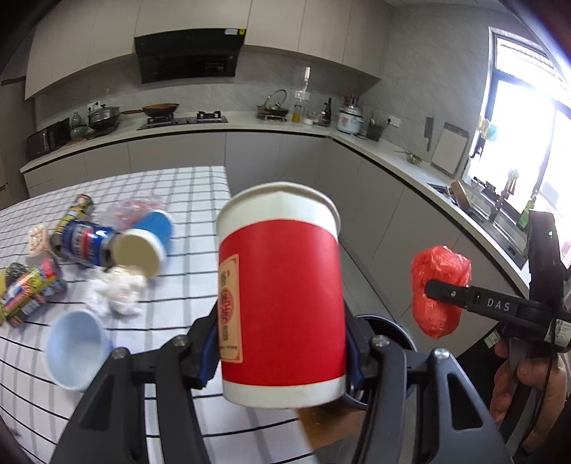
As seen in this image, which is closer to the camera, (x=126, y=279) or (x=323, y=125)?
(x=126, y=279)

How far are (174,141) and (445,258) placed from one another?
1703 mm

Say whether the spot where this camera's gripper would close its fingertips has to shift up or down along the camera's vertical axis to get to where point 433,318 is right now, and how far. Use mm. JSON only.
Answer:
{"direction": "down", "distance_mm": 35}

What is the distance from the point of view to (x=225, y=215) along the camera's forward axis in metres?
0.101

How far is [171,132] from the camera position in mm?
1341

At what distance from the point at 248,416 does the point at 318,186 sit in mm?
2018

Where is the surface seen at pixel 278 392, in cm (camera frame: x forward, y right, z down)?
(6.4, 0.0, 5.2)

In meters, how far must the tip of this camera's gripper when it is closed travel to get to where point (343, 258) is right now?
1.644

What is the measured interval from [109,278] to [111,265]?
4.1 centimetres

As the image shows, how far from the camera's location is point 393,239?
1.222 m

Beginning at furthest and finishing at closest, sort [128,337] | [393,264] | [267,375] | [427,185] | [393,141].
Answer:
1. [393,141]
2. [393,264]
3. [427,185]
4. [128,337]
5. [267,375]

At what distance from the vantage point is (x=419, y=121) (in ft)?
4.408

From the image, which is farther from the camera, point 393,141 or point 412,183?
point 393,141

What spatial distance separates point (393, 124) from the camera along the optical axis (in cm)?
162.7

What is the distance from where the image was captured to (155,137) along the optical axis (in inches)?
50.62

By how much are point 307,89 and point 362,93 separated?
634 mm

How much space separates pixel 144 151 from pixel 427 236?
195.6 centimetres

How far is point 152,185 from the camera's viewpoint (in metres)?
0.443

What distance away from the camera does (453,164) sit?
3.740 ft

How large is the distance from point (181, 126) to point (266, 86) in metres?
0.989

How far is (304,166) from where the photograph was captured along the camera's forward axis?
6.058 ft

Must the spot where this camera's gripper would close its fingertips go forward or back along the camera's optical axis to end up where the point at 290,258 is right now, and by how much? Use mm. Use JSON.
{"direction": "back", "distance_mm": 48}

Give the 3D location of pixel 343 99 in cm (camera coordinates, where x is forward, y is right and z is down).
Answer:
(197.8, 71.2, -161.1)

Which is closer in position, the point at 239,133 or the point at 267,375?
the point at 267,375

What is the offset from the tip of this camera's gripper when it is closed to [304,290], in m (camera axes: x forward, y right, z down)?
(-0.051, 0.010, -0.017)

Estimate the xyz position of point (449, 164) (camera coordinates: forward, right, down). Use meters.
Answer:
(1.170, 1.259, -0.587)

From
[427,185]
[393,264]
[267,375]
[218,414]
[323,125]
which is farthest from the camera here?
[323,125]
